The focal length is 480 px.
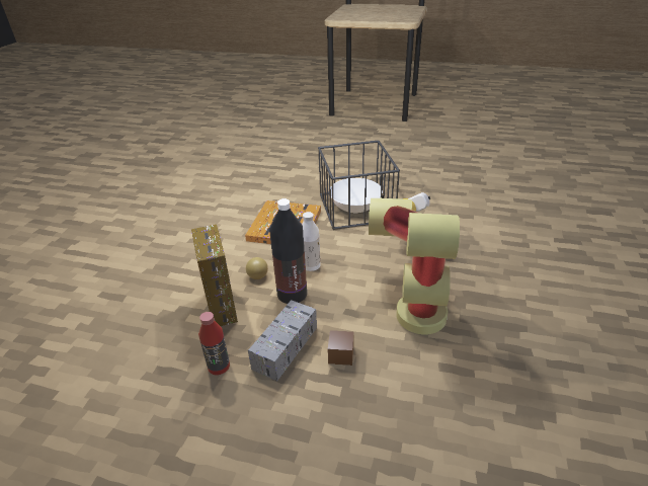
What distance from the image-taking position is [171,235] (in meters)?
1.643

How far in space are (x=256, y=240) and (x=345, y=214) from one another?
34.4 centimetres

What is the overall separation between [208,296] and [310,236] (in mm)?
345

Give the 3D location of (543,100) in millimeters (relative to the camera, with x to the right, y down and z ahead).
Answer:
(1180, -766, 2561)

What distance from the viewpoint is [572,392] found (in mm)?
1087

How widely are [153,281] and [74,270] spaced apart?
276 mm

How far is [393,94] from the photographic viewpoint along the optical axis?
8.884 ft

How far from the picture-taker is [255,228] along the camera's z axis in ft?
5.297

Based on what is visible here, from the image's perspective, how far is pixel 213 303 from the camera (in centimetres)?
123.4

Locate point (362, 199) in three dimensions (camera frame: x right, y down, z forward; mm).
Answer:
(146, -161, 1783)

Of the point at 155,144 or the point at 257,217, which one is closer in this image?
the point at 257,217

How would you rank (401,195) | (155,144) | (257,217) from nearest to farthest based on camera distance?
1. (257,217)
2. (401,195)
3. (155,144)

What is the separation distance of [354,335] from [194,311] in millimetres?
456

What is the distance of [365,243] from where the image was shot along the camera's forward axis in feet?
5.154

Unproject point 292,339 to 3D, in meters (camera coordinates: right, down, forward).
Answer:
(-0.077, 0.233, 1.148)

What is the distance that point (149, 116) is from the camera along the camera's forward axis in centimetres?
254.4

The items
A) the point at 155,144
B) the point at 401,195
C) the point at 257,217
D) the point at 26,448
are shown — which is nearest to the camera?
the point at 26,448

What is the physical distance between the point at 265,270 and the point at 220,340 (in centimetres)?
34.9

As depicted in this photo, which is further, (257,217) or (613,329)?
(257,217)

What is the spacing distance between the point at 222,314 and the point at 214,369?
166 mm

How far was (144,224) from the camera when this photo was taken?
170.4cm

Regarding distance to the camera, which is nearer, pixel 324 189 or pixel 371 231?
pixel 371 231

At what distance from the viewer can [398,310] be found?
1270 millimetres
